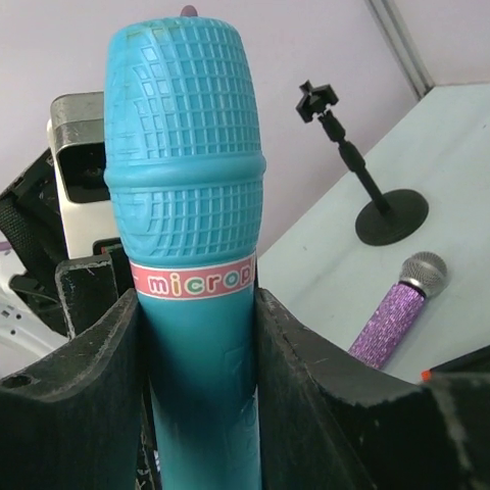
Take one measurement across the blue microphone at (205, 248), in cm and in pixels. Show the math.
True size ≈ 3.6 cm
Edges: (125, 250), (255, 248)
Size in the image = sqrt((255 - 125)^2 + (250 - 248)^2) = 130 px
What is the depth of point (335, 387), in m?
0.07
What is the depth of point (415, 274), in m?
0.51
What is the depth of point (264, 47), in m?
0.79
